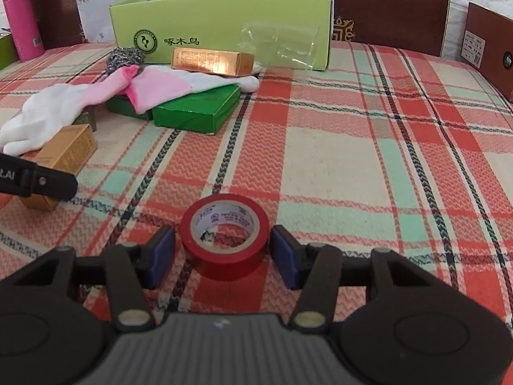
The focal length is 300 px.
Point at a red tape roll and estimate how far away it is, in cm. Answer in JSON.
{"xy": [228, 264], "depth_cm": 12.9}
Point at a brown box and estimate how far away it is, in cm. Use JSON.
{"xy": [67, 153], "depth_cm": 20.7}
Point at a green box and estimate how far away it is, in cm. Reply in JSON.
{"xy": [203, 111], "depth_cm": 24.2}
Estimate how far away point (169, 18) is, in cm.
33.5
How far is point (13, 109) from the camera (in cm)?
33.2
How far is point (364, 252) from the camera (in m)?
0.151
